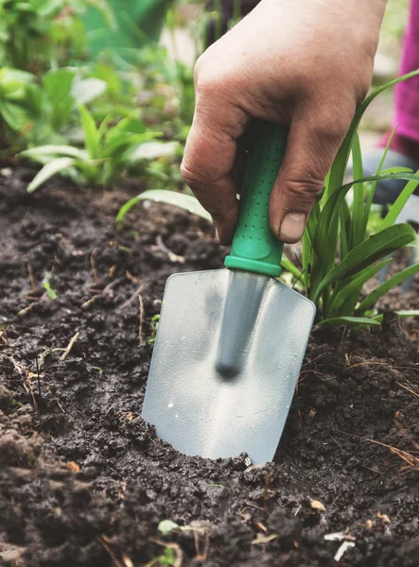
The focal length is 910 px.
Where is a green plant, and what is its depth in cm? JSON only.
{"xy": [99, 152], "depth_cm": 71.3}
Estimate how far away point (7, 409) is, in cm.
49.7
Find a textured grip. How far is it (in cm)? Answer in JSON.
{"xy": [256, 203], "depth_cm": 51.1}
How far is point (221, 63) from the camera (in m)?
0.475
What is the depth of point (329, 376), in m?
0.529
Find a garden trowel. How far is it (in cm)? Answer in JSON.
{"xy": [231, 334], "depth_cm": 52.2}
